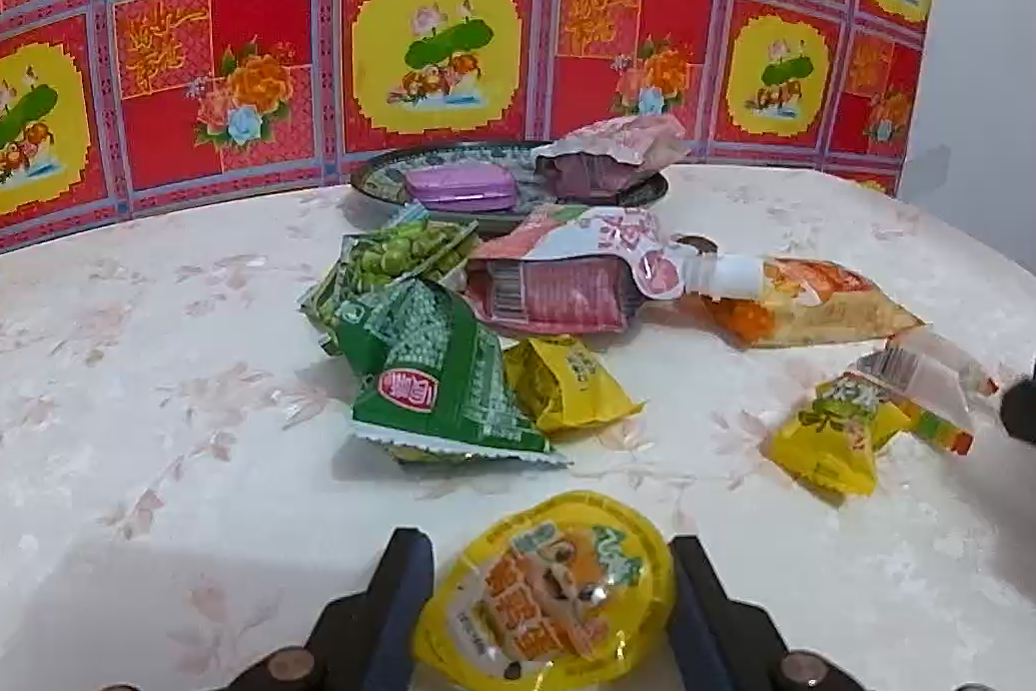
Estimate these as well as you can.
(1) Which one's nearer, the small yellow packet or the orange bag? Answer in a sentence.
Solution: Checking the small yellow packet against the orange bag, the one with less depth is the small yellow packet.
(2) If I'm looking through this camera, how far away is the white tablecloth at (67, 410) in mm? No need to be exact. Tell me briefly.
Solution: The depth of the white tablecloth is 162 mm.
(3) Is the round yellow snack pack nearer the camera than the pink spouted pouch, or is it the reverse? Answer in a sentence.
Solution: Between the pink spouted pouch and the round yellow snack pack, the nearer to the camera turns out to be the round yellow snack pack.
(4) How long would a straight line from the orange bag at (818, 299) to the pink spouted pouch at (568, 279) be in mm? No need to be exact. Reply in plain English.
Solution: Straight-line distance, the orange bag to the pink spouted pouch: 97 mm.
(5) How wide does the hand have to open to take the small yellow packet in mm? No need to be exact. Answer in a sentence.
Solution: From the image, the width of the small yellow packet is estimated at 33 mm.
